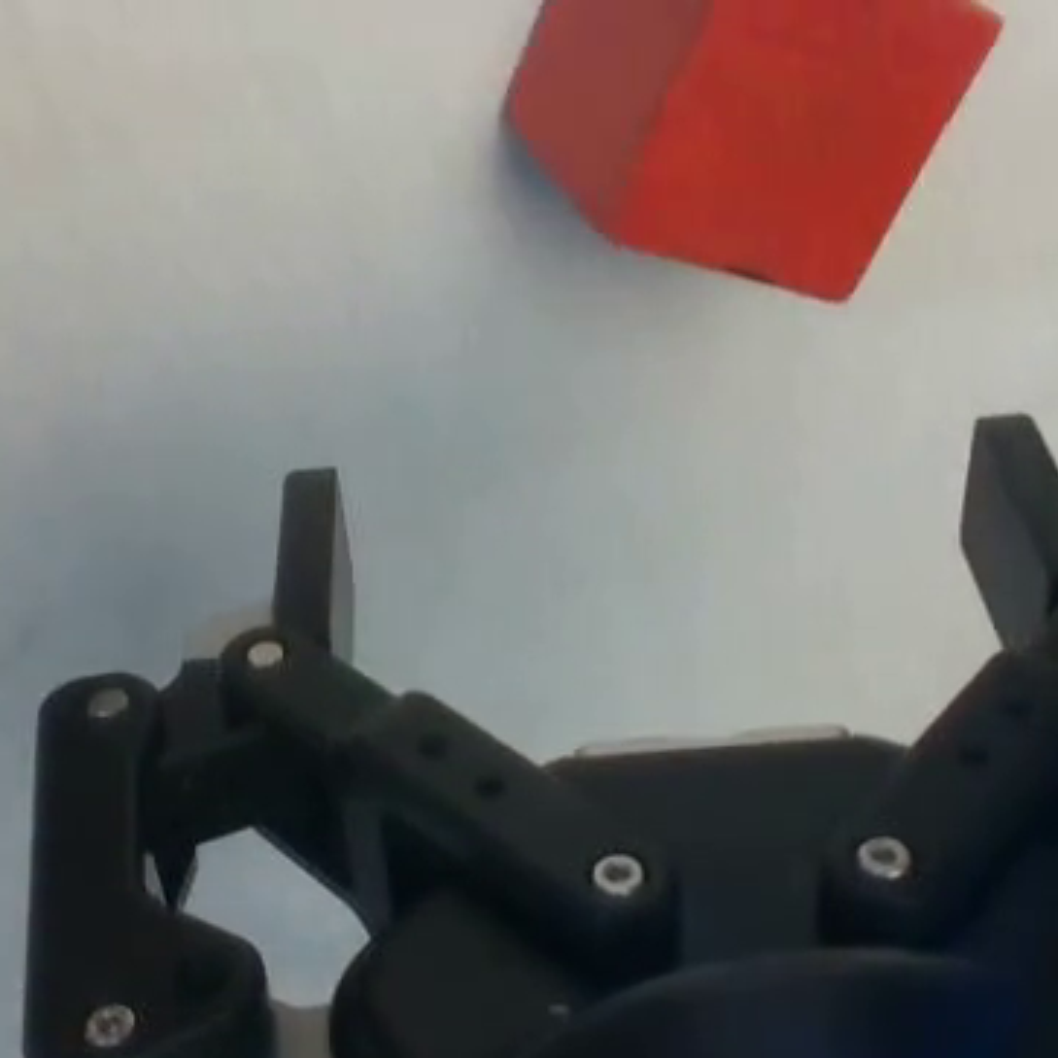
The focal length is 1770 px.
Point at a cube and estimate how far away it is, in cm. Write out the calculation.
Location: (756, 132)
Opposite edges: (529, 151), (931, 151)
Apparent size = 931 - 529 = 402 px
True size: about 6.4 cm
Distance from the camera = focal length * true size / apparent size = 1770 * 6.4 / 402 = 28.2 cm
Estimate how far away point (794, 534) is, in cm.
39.4
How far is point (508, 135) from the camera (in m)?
0.310
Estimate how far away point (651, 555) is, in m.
0.384
